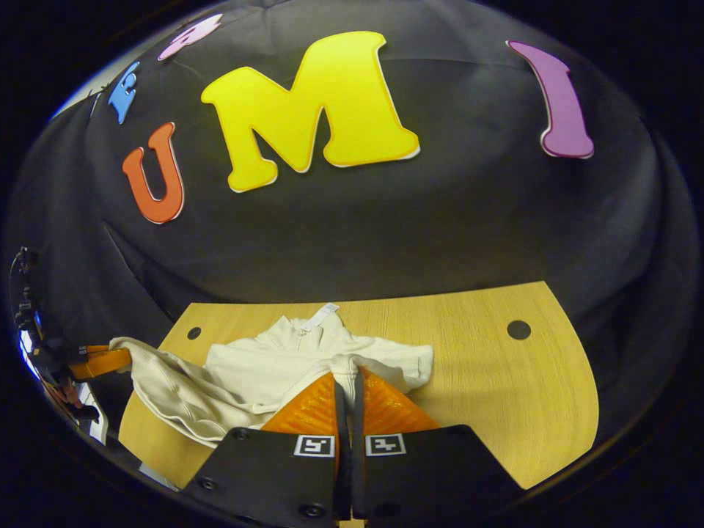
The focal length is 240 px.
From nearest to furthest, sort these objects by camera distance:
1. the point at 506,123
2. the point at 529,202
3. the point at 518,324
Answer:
the point at 506,123 → the point at 529,202 → the point at 518,324

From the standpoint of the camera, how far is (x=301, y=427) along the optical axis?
0.073 metres

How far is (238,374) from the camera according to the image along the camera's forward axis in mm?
420

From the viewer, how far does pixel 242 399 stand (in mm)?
358

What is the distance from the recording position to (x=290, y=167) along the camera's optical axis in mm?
389

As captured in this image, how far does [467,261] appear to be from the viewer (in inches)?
18.54

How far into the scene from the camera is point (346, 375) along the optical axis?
0.397 ft

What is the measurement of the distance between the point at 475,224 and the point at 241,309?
2.224 feet

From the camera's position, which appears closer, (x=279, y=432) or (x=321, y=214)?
(x=279, y=432)

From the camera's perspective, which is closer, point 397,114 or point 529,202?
point 397,114

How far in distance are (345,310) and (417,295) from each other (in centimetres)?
18.5

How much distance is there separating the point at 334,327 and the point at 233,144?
0.497 m

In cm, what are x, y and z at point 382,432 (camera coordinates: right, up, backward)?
(1.3, -7.6, -7.1)

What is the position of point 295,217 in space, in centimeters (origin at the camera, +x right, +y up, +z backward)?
(-11.4, 10.7, -45.7)

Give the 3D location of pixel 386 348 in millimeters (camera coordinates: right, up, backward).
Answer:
(68, -189, -434)

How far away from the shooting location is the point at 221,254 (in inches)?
21.76

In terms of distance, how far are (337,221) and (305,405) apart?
39.7cm

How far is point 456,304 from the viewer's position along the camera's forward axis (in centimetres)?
51.4

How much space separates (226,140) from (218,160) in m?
0.055

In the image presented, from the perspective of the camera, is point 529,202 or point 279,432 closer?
point 279,432

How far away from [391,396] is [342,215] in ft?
1.267

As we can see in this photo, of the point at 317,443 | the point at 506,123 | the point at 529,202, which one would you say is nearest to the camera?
the point at 317,443

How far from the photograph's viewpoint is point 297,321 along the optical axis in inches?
22.01
